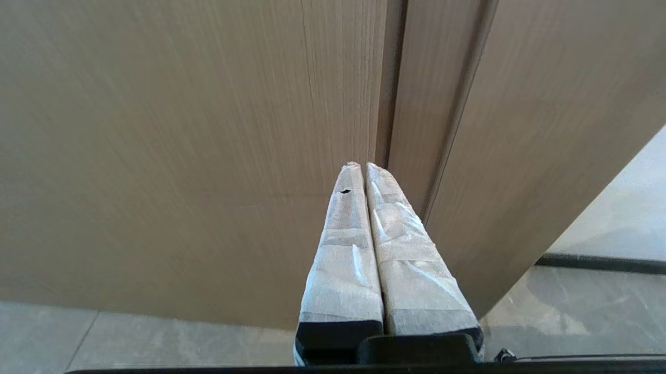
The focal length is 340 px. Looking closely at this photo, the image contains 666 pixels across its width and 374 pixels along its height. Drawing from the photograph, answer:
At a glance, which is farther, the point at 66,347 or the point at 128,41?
the point at 66,347

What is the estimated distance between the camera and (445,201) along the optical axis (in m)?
0.430

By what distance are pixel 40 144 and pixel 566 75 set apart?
49.3 cm

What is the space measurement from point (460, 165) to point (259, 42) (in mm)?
254

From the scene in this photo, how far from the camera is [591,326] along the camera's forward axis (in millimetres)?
706

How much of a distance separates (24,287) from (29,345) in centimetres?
14.4

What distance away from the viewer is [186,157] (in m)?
0.329

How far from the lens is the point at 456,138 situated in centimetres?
35.1

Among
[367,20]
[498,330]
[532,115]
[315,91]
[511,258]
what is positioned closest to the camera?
[367,20]

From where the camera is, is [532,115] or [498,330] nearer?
[532,115]

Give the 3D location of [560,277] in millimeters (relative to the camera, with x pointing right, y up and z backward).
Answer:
(521, -199, -774)

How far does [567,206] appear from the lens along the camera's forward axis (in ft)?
1.361

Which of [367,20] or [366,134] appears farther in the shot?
[366,134]

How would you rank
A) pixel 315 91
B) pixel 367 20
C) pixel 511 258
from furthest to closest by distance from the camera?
pixel 511 258 → pixel 315 91 → pixel 367 20

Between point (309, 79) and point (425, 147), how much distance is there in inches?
6.89

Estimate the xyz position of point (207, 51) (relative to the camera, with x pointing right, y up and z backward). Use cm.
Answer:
(-8.9, 9.9, -23.9)

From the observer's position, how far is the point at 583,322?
0.711m

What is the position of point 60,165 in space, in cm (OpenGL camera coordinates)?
(-29.0, 2.8, -35.8)

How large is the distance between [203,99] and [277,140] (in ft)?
0.221

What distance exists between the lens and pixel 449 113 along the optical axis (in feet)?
1.092

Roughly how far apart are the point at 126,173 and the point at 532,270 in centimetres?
83.3

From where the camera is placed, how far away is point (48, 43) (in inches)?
9.69

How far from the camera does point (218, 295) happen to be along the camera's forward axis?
61.2 cm
